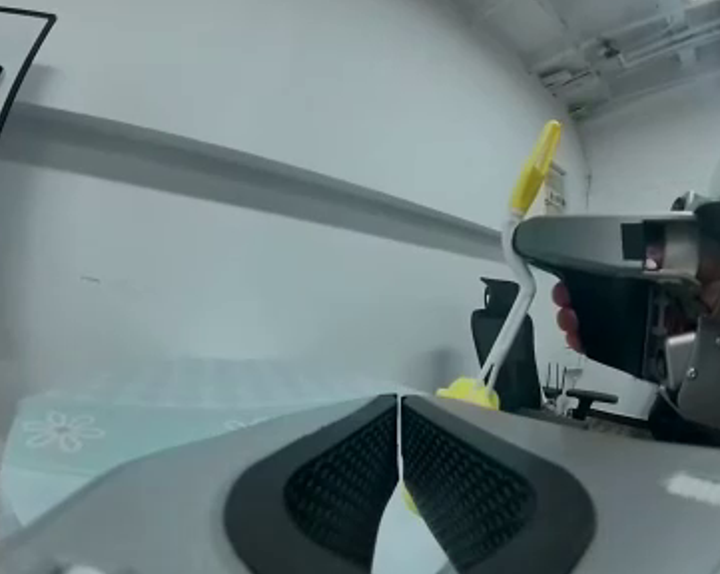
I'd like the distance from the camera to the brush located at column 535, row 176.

7.0 inches

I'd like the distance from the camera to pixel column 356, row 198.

58.5 inches

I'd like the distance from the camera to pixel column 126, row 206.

39.4 inches

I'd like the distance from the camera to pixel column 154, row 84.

34.4 inches

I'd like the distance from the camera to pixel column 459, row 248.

73.3 inches

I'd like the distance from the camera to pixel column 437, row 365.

69.2 inches

